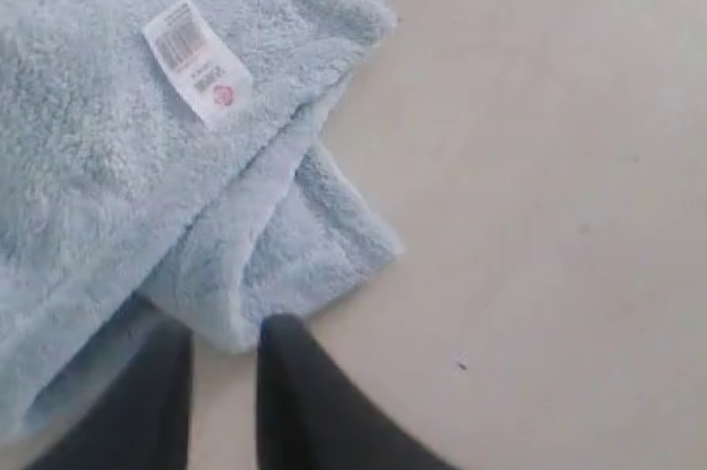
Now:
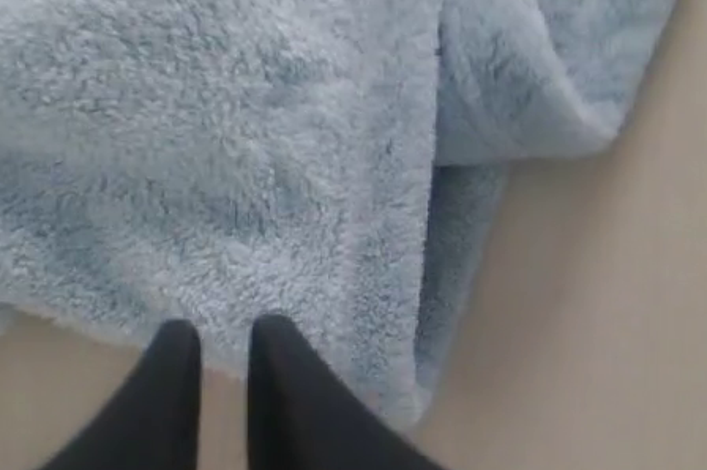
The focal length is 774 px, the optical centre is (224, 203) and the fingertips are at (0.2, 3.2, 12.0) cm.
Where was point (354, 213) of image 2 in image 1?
[68, 286]
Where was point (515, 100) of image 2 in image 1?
[203, 285]
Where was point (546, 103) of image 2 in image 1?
[216, 300]
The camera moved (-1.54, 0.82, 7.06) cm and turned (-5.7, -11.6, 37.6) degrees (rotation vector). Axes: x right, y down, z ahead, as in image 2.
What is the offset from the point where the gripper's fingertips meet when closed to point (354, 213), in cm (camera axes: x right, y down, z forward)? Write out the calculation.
Same point in image 1: (68, 286)
Lens distortion: small
With the camera's turn undone = (68, 286) rotated by (5.7, 11.6, -37.6) degrees = (273, 240)
Disparity in x = 273 - 354 = -81 px
Pixels from centre = 273 - 224 = 49 px
Depth = (focal length * move right - pixels from centre * move ahead) / disparity = (774 * (-1.54) - 49 * 7.06) / (-81) = (-1191.96 - 345.94) / (-81) = -1537.9 / (-81) = 19.0 cm
Right of the camera = (x - centre x) * depth / focal length = (354 - 224) * 19.0 / 774 = 3.2 cm
Down from the camera = (y - centre y) * depth / focal length = (213 - 203) * 19.0 / 774 = 0.2 cm
From the fingertips = (right, down, depth) - fingertips = (3.2, 0.2, 19.0) - (0.2, 3.2, 12.0) = (3.0, -3.0, 7.0) cm
Would closing now pinch that exact spot? no
